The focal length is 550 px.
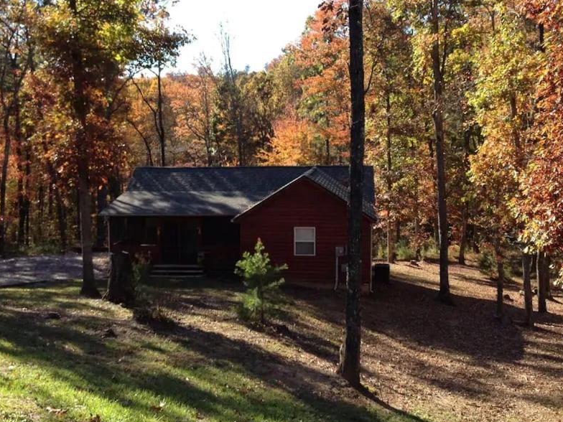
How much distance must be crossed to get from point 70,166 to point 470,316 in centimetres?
1512

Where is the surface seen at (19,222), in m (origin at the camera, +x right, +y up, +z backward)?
(-18.54, -0.83, -38.42)

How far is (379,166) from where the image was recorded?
109 ft

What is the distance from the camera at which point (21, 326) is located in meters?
12.8

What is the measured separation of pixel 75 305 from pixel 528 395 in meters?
12.1

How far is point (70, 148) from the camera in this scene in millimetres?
15124

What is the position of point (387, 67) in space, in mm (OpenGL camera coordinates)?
(5835, 7901, -29938)

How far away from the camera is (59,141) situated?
15220mm

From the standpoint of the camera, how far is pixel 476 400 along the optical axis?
13.0 metres

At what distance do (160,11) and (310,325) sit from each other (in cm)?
2207

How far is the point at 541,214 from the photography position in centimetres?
1085

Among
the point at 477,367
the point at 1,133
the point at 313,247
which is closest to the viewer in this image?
the point at 477,367

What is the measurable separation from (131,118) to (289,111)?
15.0 metres

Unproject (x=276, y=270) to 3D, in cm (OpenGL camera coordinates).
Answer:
(-14, -172, -1581)

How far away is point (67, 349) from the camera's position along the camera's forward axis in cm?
1106

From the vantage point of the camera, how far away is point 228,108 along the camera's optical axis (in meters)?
45.7

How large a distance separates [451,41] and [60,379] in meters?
18.5

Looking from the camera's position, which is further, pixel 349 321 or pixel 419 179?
pixel 419 179

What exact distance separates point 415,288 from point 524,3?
15380 millimetres

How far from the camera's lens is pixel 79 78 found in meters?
15.2

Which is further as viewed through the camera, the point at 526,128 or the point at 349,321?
the point at 526,128

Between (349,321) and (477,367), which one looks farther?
(477,367)

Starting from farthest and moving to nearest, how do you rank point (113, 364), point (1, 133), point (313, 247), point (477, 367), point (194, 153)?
point (194, 153) > point (1, 133) > point (313, 247) > point (477, 367) > point (113, 364)
